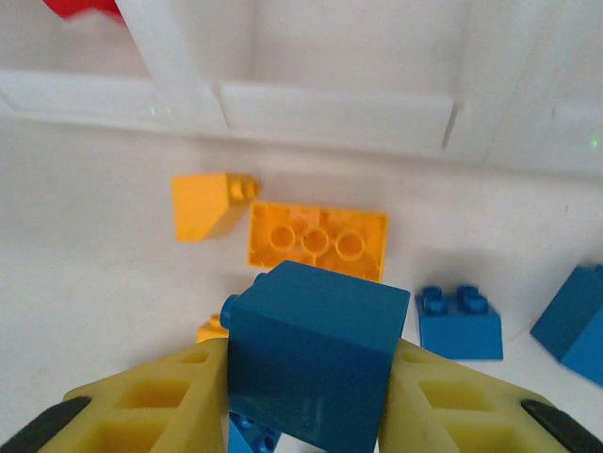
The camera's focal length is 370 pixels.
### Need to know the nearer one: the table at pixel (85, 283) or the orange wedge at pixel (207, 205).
orange wedge

